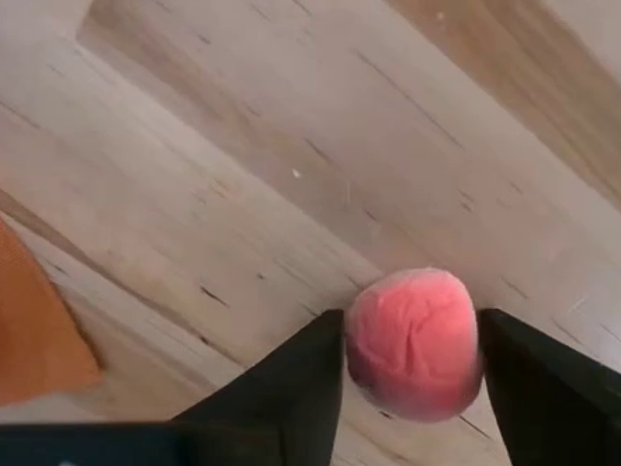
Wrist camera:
How far is it from the fingertips to the orange cloth seen at 3,348?
A: 3 inches B: 4 inches C: 2 inches

B

